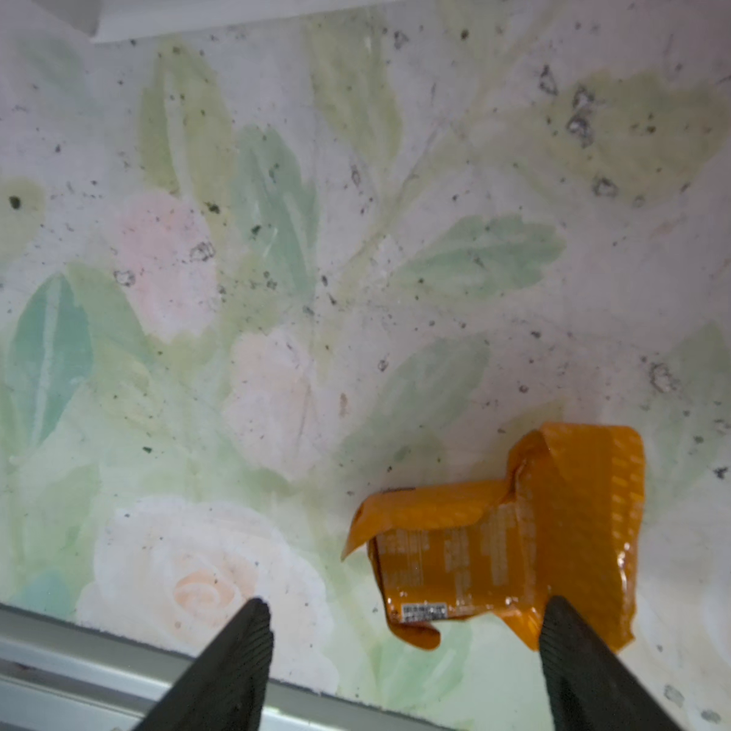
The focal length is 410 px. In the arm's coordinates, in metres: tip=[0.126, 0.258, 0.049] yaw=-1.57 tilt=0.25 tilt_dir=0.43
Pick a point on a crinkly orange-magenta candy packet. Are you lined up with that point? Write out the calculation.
Crinkly orange-magenta candy packet: at (474, 549)
Where the gripper would land: (408, 558)
Offset right in the picture ≈ 0.018 m
Offset up in the picture ≈ 0.003 m
Picture right, in the arm's axes = (cos(yaw), sin(yaw)) = (cos(-1.57), sin(-1.57)) = (0.001, -1.000)
Picture up, in the arm's axes = (-sin(yaw), cos(yaw)) = (1.000, 0.001)
Move = offset right * picture right + offset up * picture up = 0.018 * (0.001, -1.000) + 0.003 * (1.000, 0.001) = (0.003, -0.018) m
Goal = tip + move = (0.126, 0.258) + (0.003, -0.018) = (0.129, 0.240) m
Distance to move = sqrt(0.003^2 + (-0.018)^2) = 0.018 m
Lined up (within 0.02 m)? 0.018 < 0.02, so yes
